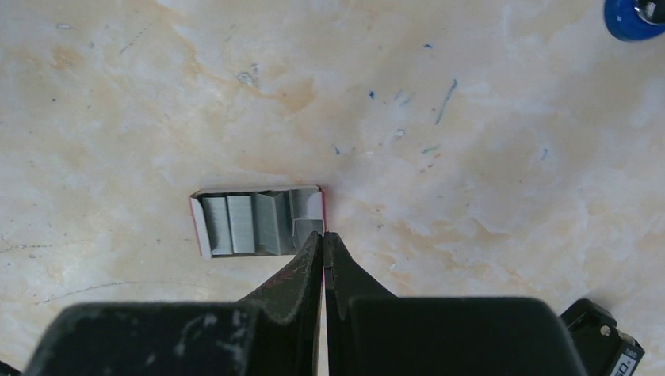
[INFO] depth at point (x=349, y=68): 17 cm
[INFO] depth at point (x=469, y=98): 18 cm
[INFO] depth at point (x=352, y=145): 19 cm
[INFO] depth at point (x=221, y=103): 18 cm
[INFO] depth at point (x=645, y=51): 17 cm
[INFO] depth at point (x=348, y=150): 19 cm
